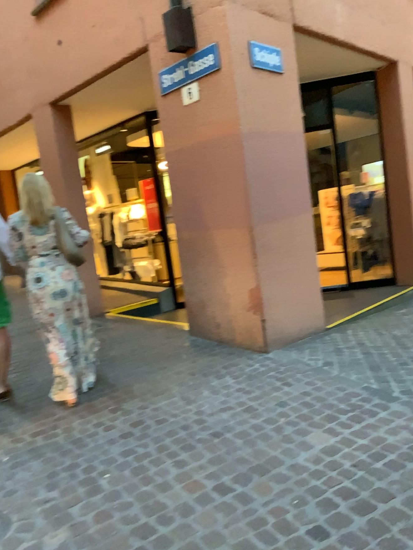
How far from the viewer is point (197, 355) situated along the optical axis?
4.26 metres

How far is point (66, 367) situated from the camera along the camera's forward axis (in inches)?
137

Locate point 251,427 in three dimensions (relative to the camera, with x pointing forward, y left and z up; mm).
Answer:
(2836, -254, -871)

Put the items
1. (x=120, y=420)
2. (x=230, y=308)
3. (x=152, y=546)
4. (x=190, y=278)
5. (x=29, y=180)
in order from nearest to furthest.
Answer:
1. (x=152, y=546)
2. (x=120, y=420)
3. (x=29, y=180)
4. (x=230, y=308)
5. (x=190, y=278)

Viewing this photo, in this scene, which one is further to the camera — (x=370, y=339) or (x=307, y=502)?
(x=370, y=339)

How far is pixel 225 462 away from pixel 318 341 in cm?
217

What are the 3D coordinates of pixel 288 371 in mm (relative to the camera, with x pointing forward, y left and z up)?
(3680, -605, -715)

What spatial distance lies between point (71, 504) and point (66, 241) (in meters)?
1.90

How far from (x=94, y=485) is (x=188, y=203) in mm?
2667

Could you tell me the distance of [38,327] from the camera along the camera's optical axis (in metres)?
3.66

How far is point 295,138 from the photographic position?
182 inches

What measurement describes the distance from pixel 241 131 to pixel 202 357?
1920 millimetres

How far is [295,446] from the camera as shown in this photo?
8.43 ft

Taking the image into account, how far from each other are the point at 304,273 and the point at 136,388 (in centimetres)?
203

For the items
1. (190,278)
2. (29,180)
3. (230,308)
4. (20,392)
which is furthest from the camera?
(190,278)

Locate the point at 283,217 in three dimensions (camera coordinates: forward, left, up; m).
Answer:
(4.52, -0.70, 0.52)

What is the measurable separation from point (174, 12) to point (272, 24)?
1.01 meters

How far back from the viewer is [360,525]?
1.93m

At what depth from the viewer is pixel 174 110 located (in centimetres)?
437

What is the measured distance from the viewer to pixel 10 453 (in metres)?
2.86

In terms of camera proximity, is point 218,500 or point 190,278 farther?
point 190,278

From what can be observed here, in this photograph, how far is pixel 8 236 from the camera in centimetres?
356

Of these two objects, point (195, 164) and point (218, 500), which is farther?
point (195, 164)
